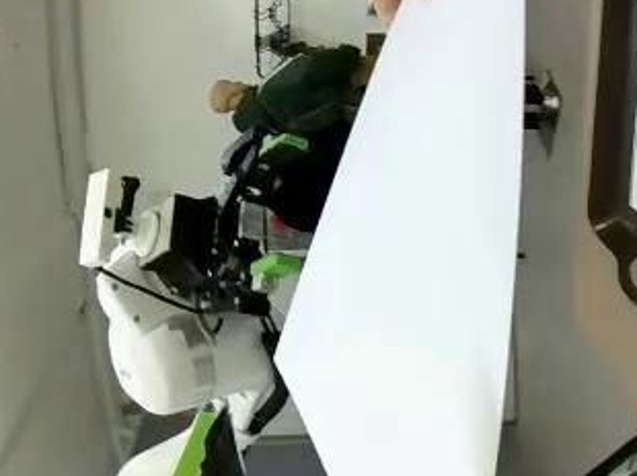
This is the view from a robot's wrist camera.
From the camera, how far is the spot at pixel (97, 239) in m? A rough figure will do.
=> 0.6
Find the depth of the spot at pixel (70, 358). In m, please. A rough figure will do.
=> 4.2
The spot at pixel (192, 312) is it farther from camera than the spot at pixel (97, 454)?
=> no
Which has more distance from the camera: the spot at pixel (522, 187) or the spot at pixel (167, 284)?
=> spot at pixel (522, 187)
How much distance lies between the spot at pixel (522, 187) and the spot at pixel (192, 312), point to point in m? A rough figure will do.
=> 4.0
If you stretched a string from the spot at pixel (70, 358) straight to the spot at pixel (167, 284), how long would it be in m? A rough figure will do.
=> 3.9
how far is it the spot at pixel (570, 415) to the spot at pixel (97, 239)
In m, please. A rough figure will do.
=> 3.5
